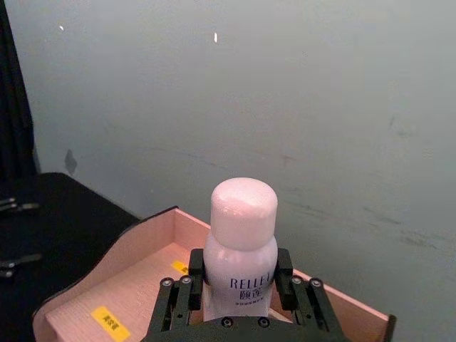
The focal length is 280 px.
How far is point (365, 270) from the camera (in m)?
0.340
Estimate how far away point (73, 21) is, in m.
0.583
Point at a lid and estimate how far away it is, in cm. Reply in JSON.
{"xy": [244, 202], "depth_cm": 13.3}
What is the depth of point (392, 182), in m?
0.299
